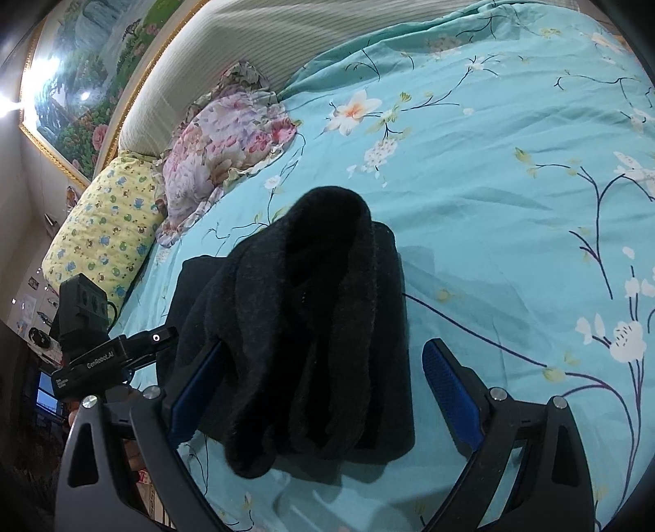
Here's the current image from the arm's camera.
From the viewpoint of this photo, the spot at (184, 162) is 19.9 in away.
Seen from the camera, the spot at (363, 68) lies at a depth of 13.6 in.
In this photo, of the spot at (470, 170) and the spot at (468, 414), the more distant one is the spot at (470, 170).
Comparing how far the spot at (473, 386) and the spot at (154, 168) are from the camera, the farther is the spot at (154, 168).
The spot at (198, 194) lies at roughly 20.3 in from the camera.
